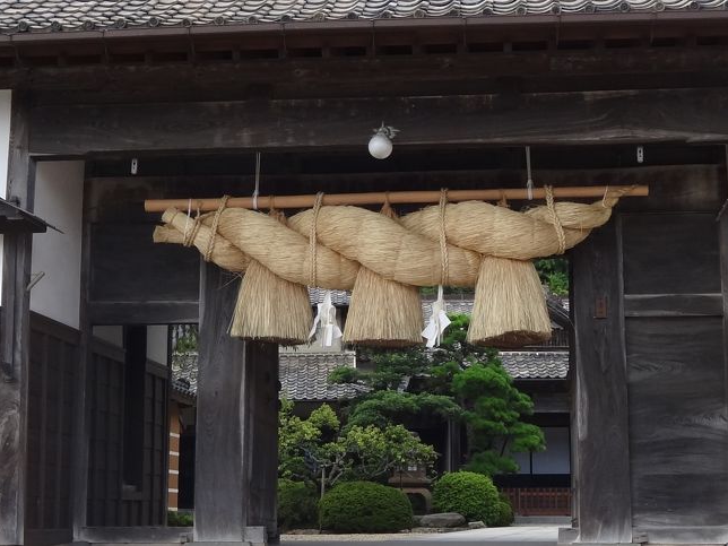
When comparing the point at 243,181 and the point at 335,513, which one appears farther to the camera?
the point at 335,513

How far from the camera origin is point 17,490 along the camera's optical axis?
746cm

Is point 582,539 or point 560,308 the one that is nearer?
point 582,539

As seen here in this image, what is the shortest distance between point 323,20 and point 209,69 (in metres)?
0.97

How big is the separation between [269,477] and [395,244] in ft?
8.60

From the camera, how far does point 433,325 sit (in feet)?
25.1

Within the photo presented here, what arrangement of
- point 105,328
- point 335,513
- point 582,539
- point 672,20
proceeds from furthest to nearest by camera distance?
point 335,513 → point 105,328 → point 582,539 → point 672,20

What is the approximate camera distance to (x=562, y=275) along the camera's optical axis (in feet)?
104

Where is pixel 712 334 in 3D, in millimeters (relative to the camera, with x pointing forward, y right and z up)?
(8344, 2488, -436)

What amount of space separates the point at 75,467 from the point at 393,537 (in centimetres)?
818

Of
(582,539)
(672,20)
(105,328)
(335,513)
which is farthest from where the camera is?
(335,513)

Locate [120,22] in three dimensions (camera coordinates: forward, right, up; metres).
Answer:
(7.25, -1.51, 1.56)

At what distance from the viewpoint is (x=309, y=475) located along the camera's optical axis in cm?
1934

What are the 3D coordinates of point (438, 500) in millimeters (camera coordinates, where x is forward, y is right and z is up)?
(20500, 1298, -3983)

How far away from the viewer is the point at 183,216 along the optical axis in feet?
27.0

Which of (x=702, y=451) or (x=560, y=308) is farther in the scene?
(x=560, y=308)

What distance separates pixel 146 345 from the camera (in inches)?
428

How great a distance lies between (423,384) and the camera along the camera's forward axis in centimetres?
2259

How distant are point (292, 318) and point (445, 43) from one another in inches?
83.3

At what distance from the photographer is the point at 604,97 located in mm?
7578

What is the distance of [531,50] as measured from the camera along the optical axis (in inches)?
289

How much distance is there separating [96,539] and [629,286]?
4.31 m

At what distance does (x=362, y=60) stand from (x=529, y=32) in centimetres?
109
